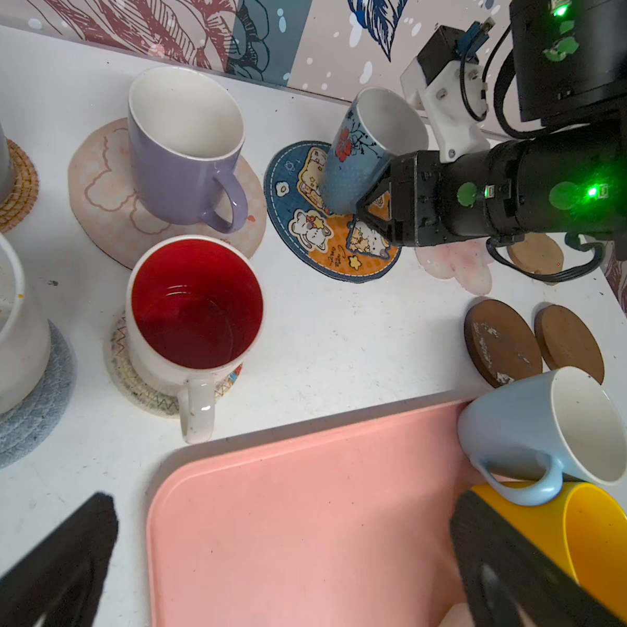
Prompt: If you ran np.fliplr on the photo, which side would the scuffed brown disc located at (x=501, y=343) appear on, right or left?
Response: left

Prompt: To stretch a string straight from the camera to one object, which needs the longer string, the yellow cup or the scuffed brown disc?
Response: the scuffed brown disc

Prompt: If the gripper visits the yellow cup and then comes home, is the outward part of the trip rightward as seen from the wrist camera?
Response: yes

Prompt: If the scuffed brown disc were shoved to the left across the picture, would it head toward the middle or the edge?
Response: the middle

Prompt: If someone wants the gripper to touch the yellow cup, which way, right or left, should they move it in the camera's view?
Response: right

